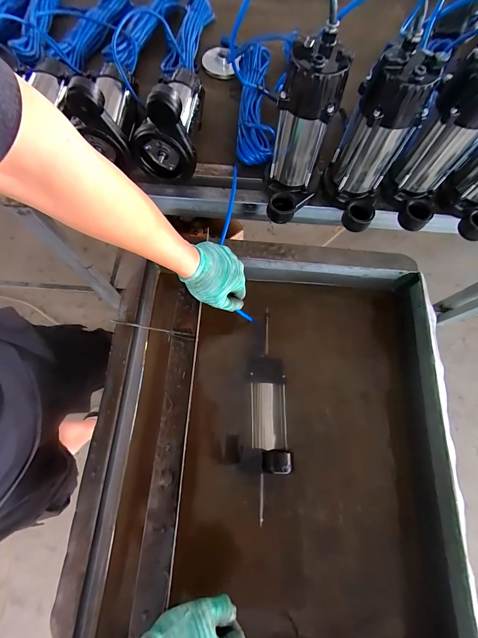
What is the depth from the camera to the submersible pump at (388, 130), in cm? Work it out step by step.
Edges: (429, 51), (344, 227)
True span across the line of sight: about 34.0 cm
Span in the image = sqrt((429 - 344)^2 + (227 - 51)^2) = 195 px
Focal length: about 270 px
Depth = focal length * true span / span in the image = 270 * 34.0 / 195 = 47.1 cm
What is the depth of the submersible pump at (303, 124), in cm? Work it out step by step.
Edges: (329, 24), (276, 222)
True span across the line of sight: about 35.7 cm
Span in the image = sqrt((329 - 276)^2 + (222 - 24)^2) = 205 px
Depth = focal length * true span / span in the image = 270 * 35.7 / 205 = 47.0 cm
